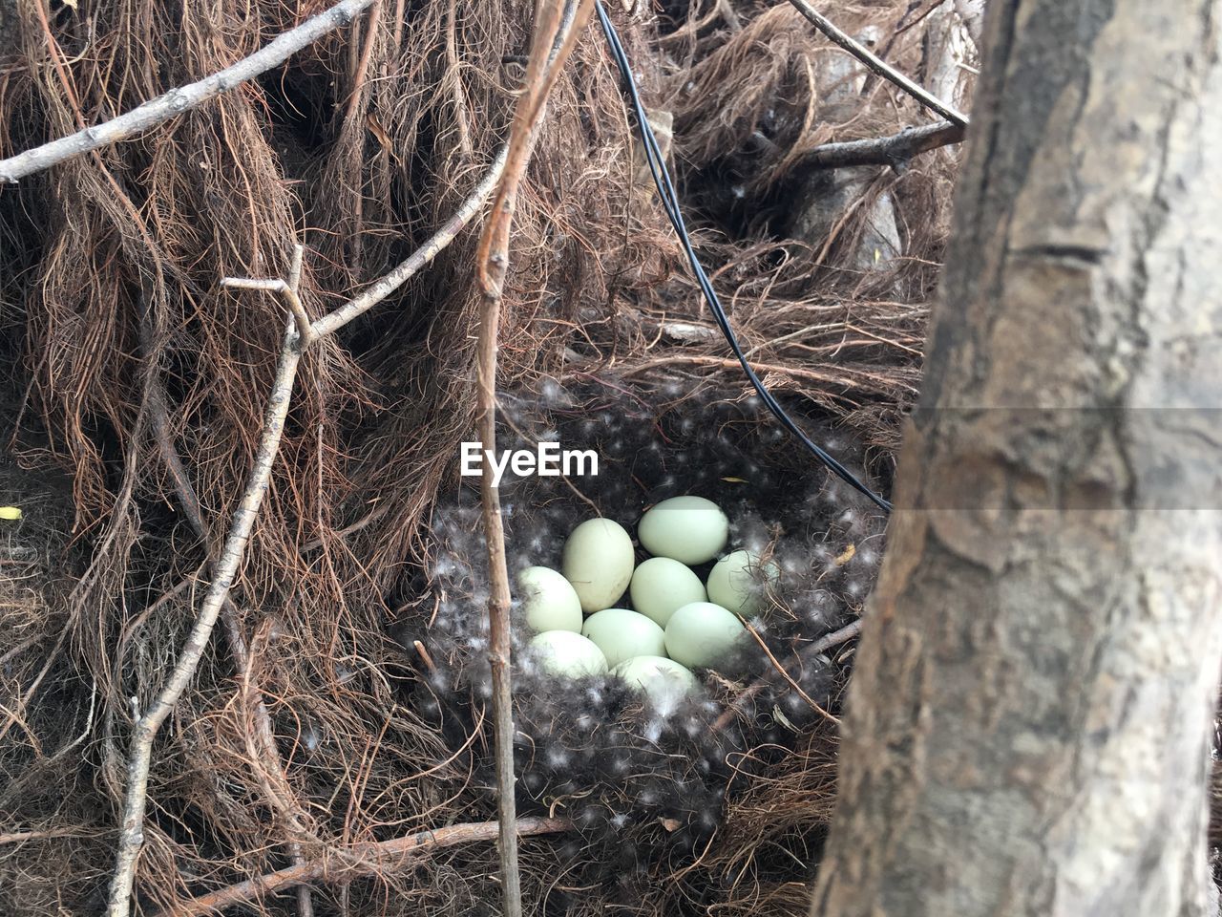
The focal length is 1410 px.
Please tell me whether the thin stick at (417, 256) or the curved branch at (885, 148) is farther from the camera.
The more distant is the curved branch.
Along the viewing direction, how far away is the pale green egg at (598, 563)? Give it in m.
About 0.913 m from the camera.
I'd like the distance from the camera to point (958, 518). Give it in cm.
Point (958, 518) sits about 47.8 cm away.
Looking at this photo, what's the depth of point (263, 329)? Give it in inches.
That's 31.7 in.
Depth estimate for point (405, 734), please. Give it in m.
0.816 m from the camera.
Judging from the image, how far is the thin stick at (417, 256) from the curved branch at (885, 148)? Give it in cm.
Best guess: 40.2 cm.
